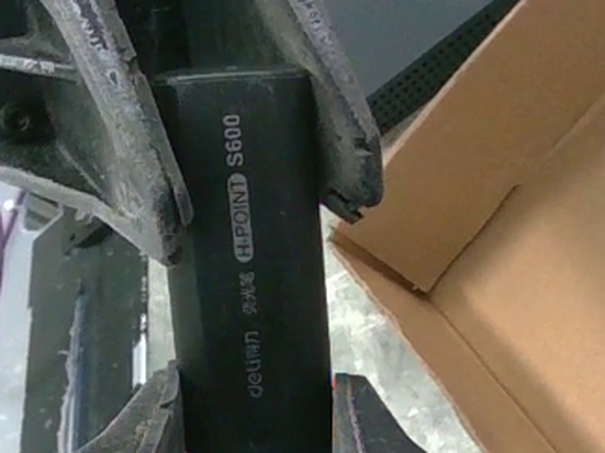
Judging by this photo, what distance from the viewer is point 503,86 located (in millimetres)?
312

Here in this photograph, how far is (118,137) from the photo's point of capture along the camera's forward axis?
12.0 cm

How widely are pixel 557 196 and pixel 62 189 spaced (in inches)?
8.99

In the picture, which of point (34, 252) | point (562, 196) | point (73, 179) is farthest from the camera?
point (34, 252)

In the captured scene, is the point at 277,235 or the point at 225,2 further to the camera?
the point at 225,2

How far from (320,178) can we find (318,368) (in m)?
0.033

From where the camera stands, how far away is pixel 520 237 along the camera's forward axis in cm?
32.7

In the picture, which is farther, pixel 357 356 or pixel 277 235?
pixel 357 356

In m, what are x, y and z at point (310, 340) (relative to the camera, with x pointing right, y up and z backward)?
(0.001, -0.019, -0.136)

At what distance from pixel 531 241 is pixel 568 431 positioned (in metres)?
0.080

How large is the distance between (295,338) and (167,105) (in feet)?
0.141

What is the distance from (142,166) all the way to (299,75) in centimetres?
2.9

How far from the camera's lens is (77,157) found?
0.154m

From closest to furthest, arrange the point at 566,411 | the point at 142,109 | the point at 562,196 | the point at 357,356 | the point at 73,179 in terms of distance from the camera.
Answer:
the point at 142,109 < the point at 73,179 < the point at 566,411 < the point at 562,196 < the point at 357,356

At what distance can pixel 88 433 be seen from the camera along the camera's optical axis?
468 millimetres

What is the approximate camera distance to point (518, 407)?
0.950 feet

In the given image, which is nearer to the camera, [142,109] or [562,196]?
[142,109]

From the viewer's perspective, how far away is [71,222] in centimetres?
59.0

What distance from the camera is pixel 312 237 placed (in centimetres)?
13.4

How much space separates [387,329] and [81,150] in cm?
22.6

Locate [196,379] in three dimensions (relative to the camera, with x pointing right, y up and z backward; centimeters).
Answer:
(-1.8, -2.6, -13.7)

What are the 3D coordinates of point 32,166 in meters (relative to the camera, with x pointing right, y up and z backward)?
(-0.052, 0.011, -0.158)

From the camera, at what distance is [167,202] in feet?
0.385
